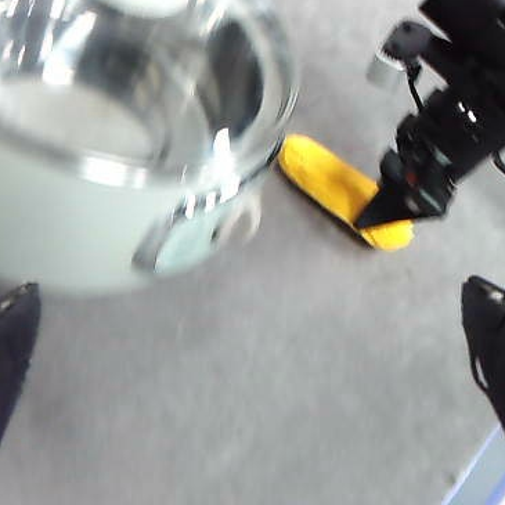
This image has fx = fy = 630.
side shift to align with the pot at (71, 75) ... left 138 millimetres
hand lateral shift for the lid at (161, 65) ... left 68 millimetres
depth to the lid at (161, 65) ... 465 millimetres
